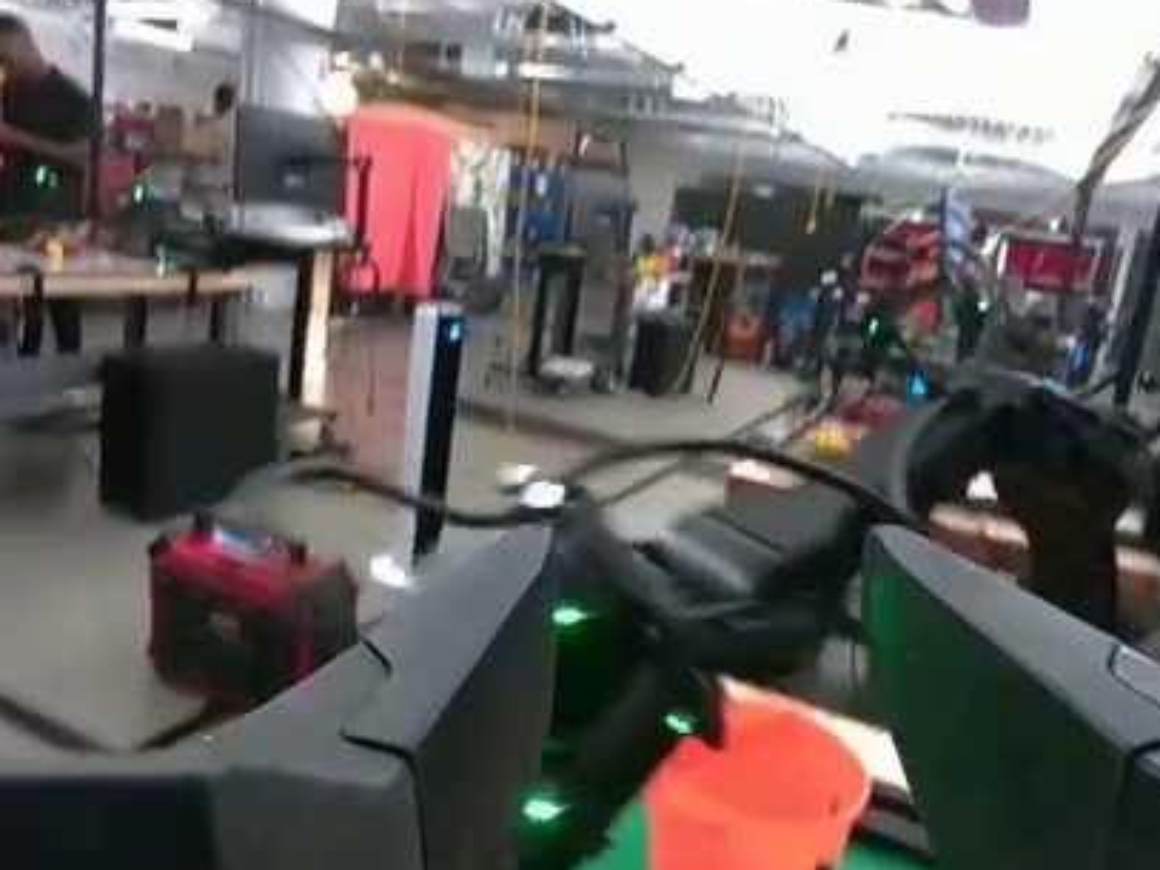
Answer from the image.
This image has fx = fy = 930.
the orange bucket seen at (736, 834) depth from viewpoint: 0.54 m
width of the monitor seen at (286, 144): 0.47 m
